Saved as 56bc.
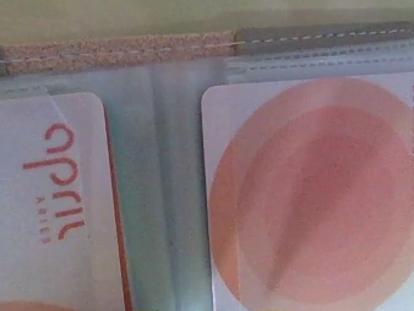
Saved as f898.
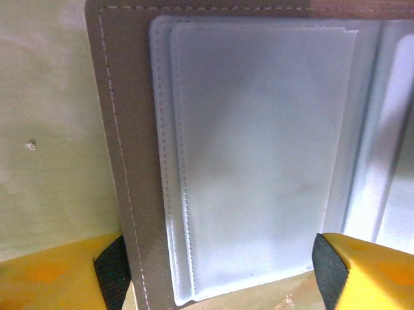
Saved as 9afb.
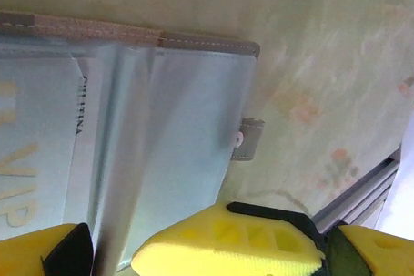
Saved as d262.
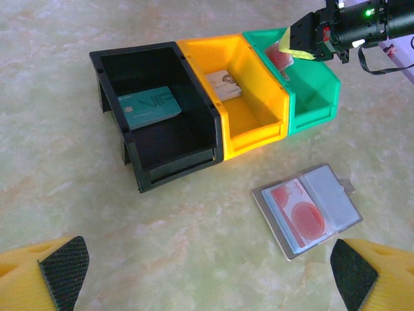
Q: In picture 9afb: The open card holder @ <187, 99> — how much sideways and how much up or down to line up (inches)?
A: 0.4 inches left, 0.2 inches up
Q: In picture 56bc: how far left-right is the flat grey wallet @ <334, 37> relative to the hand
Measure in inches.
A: 1.1 inches right
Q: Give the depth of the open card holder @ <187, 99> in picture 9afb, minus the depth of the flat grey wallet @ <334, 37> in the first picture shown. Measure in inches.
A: 1.4 inches
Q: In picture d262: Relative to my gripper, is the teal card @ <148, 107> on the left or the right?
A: Left
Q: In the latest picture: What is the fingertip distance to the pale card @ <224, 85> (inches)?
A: 14.8 inches
